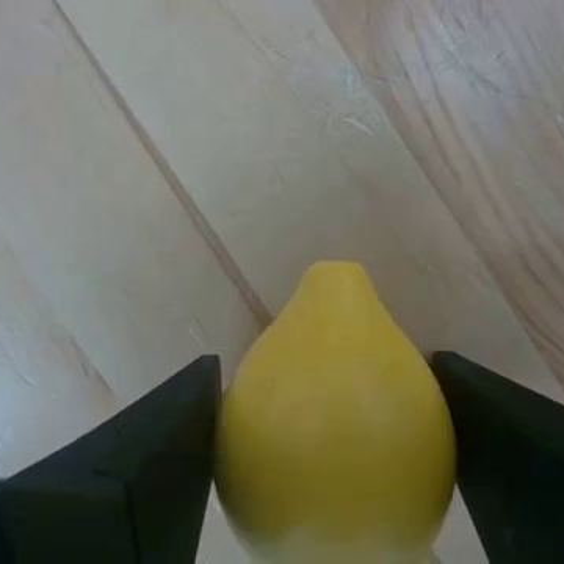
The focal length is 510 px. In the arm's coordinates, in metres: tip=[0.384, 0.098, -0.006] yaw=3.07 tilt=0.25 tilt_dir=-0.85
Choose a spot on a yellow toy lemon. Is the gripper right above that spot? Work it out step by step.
Yellow toy lemon: pixel (334, 464)
Going straight down, the gripper lands at: (329, 371)
Gap right in the image ≈ 0.004 m
Gap up in the image ≈ -0.002 m
Image right, in the arm's axes = (cos(yaw), sin(yaw)) = (cos(3.07), sin(3.07)) = (-0.997, 0.072)
Image up, in the arm's axes = (-sin(yaw), cos(yaw)) = (-0.072, -0.997)
Move = gap right × image right + gap up × image up = 0.004 × (-0.997, 0.072) + (-0.002) × (-0.072, -0.997) = (-0.004, 0.002) m
Goal = tip + move = (0.384, 0.098) + (-0.004, 0.002) = (0.380, 0.100) m
Distance to move = √((-0.004)² + 0.002²) = 0.004 m
Lined up (within 0.02 m)? 0.004 < 0.02, so yes
